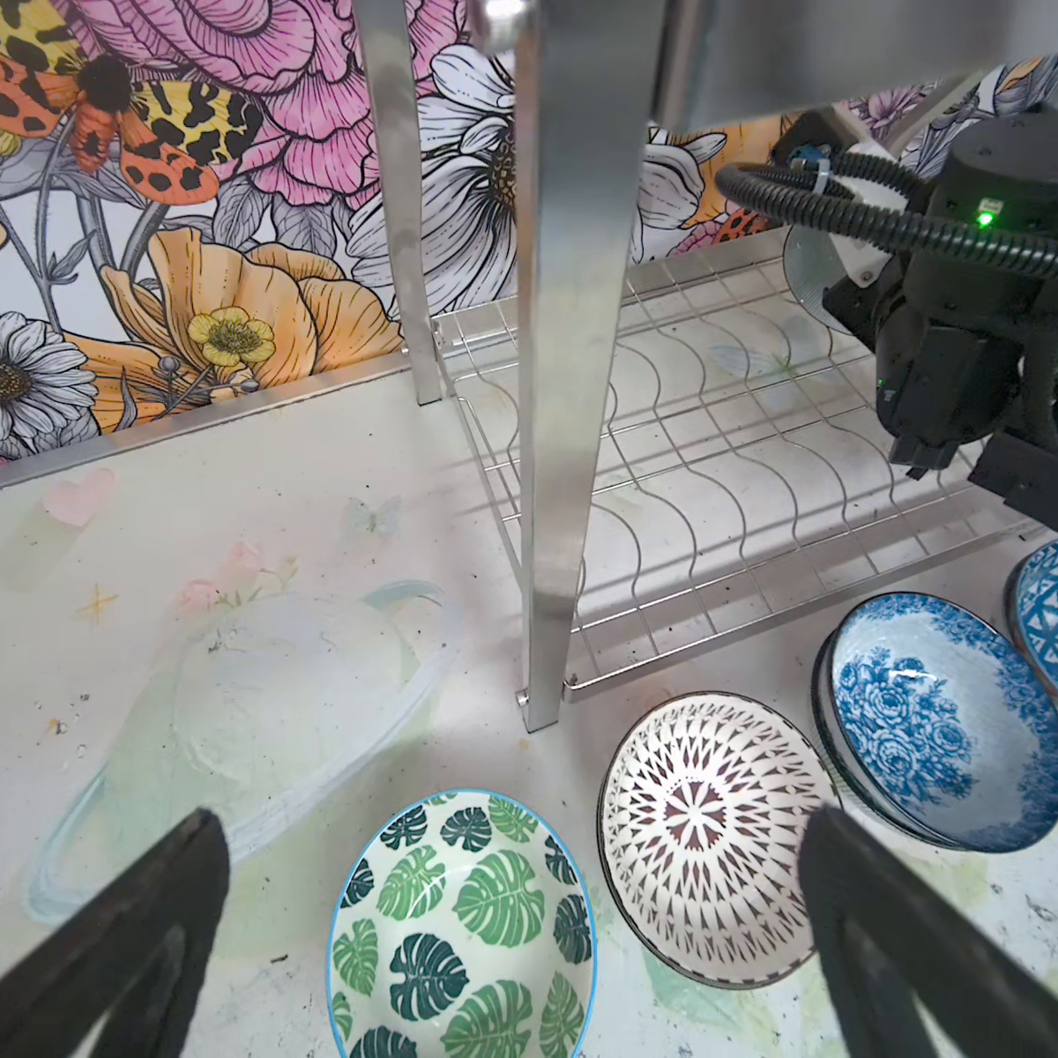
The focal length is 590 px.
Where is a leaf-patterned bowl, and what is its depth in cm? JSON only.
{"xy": [465, 931], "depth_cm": 31.2}
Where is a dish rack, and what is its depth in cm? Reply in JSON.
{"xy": [724, 567], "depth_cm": 41.9}
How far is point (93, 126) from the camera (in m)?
0.348
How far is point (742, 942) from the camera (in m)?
0.277
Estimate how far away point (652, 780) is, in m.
0.322
